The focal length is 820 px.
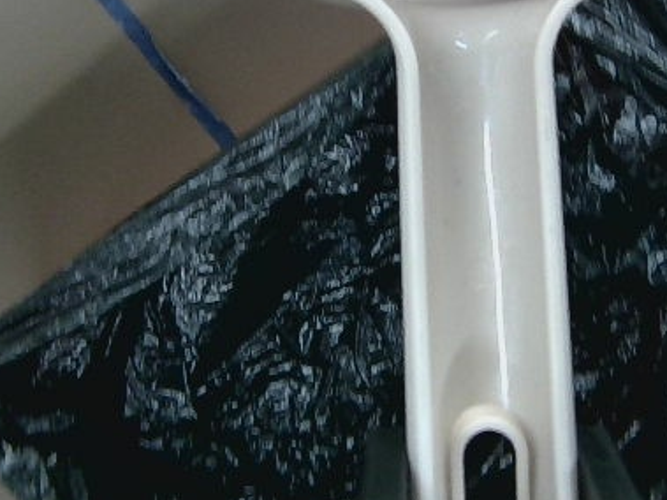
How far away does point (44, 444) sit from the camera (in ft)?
1.06

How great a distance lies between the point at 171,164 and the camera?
437mm

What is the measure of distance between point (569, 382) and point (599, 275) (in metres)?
0.20

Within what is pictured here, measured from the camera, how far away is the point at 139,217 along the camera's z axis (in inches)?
12.75

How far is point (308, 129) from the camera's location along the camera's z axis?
320 millimetres

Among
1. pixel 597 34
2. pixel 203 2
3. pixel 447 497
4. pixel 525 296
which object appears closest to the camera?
pixel 447 497

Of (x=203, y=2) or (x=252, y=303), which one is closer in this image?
(x=252, y=303)

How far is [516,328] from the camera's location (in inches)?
6.07

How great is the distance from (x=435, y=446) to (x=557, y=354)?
27 mm

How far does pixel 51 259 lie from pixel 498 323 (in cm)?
33.0

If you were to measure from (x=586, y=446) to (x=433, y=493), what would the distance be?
27mm

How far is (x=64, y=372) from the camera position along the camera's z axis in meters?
0.32

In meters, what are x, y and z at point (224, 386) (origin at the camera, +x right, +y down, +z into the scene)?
(-0.041, 0.052, 0.326)

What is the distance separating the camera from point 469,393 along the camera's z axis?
0.15 m

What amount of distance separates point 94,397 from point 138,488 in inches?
1.52

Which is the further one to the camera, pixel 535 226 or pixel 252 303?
pixel 252 303

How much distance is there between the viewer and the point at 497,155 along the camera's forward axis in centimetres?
15.8

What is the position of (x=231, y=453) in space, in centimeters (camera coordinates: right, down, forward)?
(-3.9, 7.8, 33.0)

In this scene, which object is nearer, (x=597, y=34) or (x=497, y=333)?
(x=497, y=333)

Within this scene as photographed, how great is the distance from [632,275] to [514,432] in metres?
0.20

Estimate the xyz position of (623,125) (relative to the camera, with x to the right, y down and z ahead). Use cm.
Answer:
(11.9, -5.1, 32.3)

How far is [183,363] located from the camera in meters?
0.32

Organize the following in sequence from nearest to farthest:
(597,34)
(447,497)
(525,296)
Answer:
(447,497)
(525,296)
(597,34)
